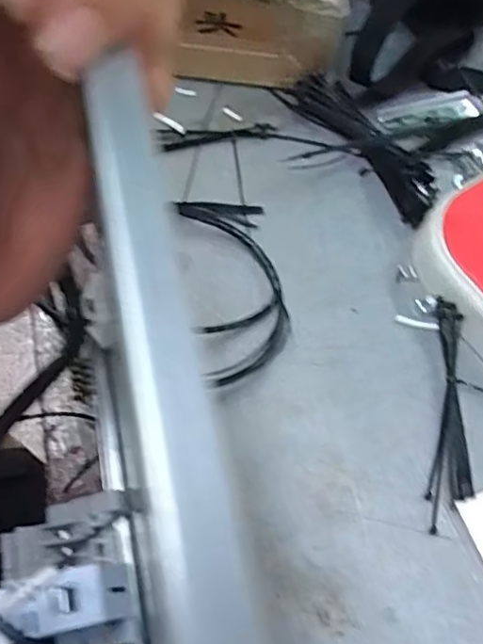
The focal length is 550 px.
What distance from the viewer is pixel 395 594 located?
0.365 metres

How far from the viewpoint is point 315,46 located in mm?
542

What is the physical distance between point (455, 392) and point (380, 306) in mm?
89

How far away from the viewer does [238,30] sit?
53.0cm

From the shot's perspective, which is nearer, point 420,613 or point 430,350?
point 420,613

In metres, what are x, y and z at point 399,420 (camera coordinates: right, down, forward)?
(0.116, 0.073, 0.424)

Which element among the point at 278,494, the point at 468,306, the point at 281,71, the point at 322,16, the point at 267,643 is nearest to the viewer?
the point at 267,643

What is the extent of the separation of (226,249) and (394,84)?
0.291 meters

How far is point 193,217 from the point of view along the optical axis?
0.481 metres

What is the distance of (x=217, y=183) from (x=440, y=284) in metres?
0.210

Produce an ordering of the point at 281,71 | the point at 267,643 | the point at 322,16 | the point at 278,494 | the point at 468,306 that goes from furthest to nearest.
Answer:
the point at 281,71 → the point at 322,16 → the point at 468,306 → the point at 278,494 → the point at 267,643

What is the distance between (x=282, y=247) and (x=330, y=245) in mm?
43

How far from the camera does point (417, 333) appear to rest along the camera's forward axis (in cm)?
46.3

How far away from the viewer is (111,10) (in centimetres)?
11.8

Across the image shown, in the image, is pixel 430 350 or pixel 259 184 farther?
pixel 259 184

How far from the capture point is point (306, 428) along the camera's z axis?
0.410 metres

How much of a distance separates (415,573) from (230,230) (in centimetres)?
29.7

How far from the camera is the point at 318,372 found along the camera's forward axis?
1.428 ft

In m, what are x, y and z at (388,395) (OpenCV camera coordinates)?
(0.111, 0.056, 0.434)

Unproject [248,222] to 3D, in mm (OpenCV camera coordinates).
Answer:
(5, -89, 496)

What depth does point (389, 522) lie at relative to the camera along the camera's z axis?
1.265ft

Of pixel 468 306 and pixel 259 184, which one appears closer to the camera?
pixel 468 306

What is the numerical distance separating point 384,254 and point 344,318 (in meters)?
0.075
